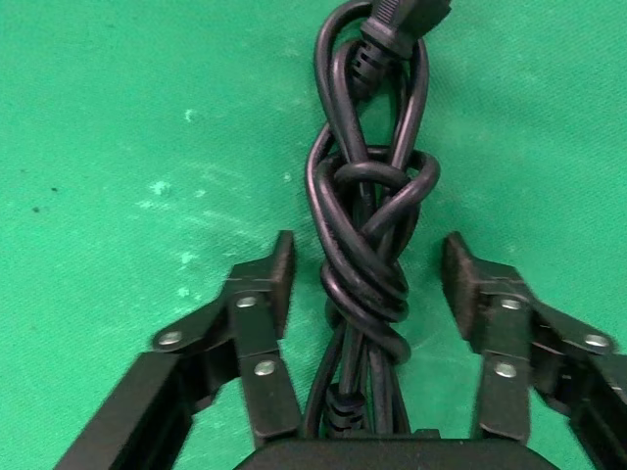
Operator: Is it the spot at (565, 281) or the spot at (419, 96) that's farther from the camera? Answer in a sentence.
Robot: The spot at (565, 281) is the more distant one.
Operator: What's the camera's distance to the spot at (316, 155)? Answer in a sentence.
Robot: I'd say 6.2 in.
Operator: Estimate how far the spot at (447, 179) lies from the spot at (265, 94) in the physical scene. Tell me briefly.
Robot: approx 3.2 in
